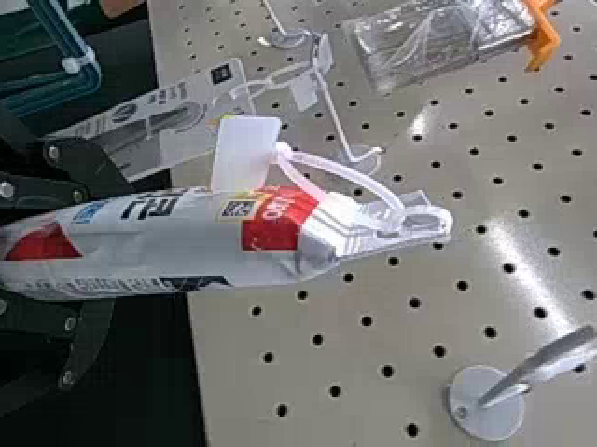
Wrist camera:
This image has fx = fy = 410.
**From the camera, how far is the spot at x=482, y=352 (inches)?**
Seen from the camera, the spot at x=482, y=352 lies at a depth of 8.1 inches.

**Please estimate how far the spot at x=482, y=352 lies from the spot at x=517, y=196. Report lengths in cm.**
The estimated distance from the spot at x=517, y=196 to the spot at x=482, y=352 is 10.6 centimetres.

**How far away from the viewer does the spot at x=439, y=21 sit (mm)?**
The z-distance from the camera to the spot at x=439, y=21 is 212 millimetres.

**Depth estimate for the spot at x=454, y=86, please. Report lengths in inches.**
Measured from the camera, the spot at x=454, y=86 is 12.4 inches away.

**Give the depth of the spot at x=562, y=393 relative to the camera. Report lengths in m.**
From the lens, the spot at x=562, y=393 is about 0.188 metres away.

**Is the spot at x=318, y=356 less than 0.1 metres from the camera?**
no

